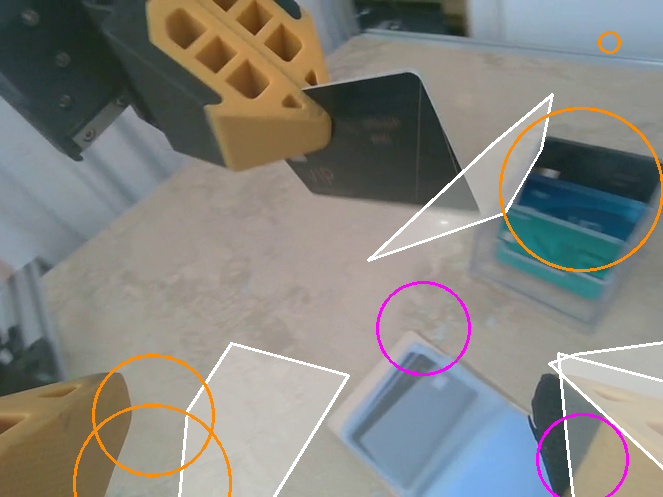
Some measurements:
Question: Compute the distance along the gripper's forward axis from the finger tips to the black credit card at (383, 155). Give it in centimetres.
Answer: 6.2 centimetres

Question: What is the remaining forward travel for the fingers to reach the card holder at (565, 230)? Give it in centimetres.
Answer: 21.5 centimetres

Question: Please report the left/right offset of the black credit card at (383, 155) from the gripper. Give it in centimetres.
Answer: Right by 1.6 centimetres

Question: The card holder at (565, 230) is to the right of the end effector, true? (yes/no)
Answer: Yes

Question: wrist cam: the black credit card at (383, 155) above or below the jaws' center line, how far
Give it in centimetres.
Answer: Up by 3.9 centimetres

